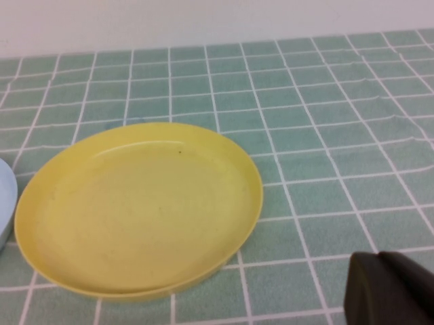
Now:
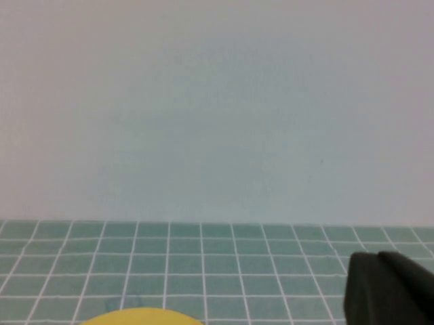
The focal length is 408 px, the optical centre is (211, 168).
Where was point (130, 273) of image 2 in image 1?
[130, 99]
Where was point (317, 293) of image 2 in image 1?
[343, 98]
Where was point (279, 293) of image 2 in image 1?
[299, 103]
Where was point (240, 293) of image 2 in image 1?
[255, 107]
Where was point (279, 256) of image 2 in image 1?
[298, 69]
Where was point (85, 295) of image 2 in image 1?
[82, 121]
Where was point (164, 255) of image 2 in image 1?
[166, 79]
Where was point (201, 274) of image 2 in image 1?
[209, 93]
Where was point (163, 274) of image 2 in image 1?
[167, 96]
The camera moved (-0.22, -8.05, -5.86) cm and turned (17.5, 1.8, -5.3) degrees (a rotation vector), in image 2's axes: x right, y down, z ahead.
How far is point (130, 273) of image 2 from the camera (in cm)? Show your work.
Same point in image 1: (130, 99)
Lens distortion: small
Corrected for the turn = (130, 99) rotated by (-17.5, -1.8, 5.3) degrees = (118, 217)
Parallax in y = 217 − 273 = -56 px
Pixels from centre = 217 − 168 = 49 px
Depth = (focal length × move down − pixels from centre × move ahead) / parallax = (408 × (-8.05) − 49 × (-5.86)) / (-56) = (-3284.4 − (-287.14)) / (-56) = -2997.26 / (-56) = 53.5 cm
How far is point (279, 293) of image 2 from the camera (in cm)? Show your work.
Same point in image 1: (299, 103)
Lens distortion: small
Corrected for the turn = (299, 103) rotated by (-17.5, -1.8, 5.3) degrees = (286, 236)
Parallax in y = 236 − 293 = -57 px
Pixels from centre = 236 − 168 = 68 px
Depth = (focal length × move down − pixels from centre × move ahead) / parallax = (408 × (-8.05) − 68 × (-5.86)) / (-57) = (-3284.4 − (-398.48)) / (-57) = -2885.92 / (-57) = 50.6 cm
